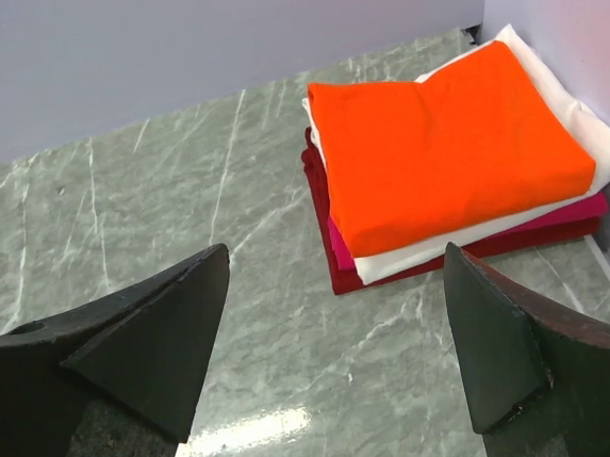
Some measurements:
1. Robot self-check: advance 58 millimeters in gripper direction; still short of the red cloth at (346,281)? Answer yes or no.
Yes
